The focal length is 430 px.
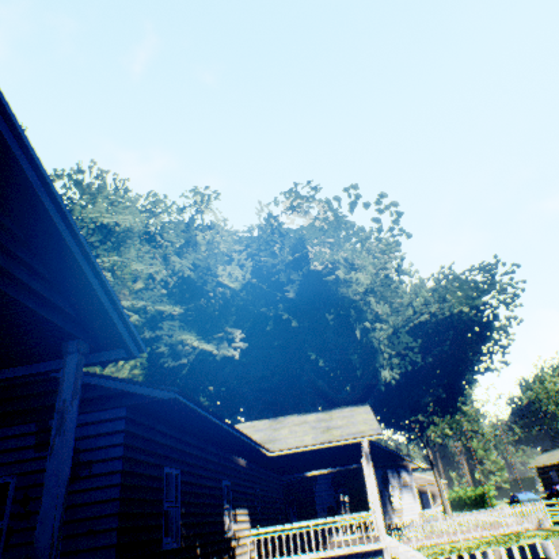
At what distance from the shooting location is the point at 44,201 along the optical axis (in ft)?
15.5

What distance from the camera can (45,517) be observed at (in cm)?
510

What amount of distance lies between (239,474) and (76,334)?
13177 millimetres

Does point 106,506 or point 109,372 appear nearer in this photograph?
point 106,506

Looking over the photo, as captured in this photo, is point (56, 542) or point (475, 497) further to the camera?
point (475, 497)

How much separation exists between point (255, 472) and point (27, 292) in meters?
17.3

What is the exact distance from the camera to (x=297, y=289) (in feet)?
82.2

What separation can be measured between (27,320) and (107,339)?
119 centimetres

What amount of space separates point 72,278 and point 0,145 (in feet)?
6.03

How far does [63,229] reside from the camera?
16.5ft

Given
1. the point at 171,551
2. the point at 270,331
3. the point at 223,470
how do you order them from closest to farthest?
the point at 171,551 < the point at 223,470 < the point at 270,331

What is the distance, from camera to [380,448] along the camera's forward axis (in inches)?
1352

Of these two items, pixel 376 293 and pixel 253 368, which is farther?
pixel 253 368

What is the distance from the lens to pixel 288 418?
74.7 ft

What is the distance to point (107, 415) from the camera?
9.16 meters

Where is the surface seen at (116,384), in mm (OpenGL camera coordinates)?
(-3171, -2021, -8871)

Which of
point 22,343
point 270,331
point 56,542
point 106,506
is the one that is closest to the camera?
point 56,542

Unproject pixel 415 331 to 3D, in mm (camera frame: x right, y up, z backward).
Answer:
(8353, -3108, -26442)

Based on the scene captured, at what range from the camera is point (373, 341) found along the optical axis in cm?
2371

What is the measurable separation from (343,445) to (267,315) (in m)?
10.1

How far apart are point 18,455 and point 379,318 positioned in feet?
56.3

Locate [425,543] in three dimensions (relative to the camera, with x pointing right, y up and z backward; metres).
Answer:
(8.15, -14.48, -25.12)

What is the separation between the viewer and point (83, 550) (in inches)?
322
